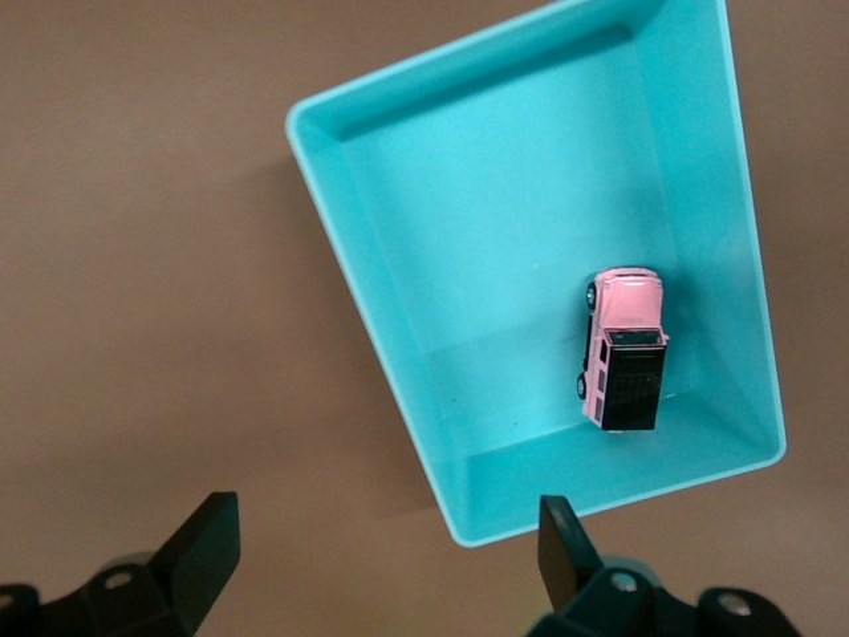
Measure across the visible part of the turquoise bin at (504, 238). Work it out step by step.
Physical span ~ 31.6 cm
Edge pixels: (495, 27), (626, 503)
Apparent span = sqrt((626 - 495)**2 + (503 - 27)**2) = 494 px
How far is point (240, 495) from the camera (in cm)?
48.3
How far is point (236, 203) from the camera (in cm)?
39.6
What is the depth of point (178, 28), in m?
0.357
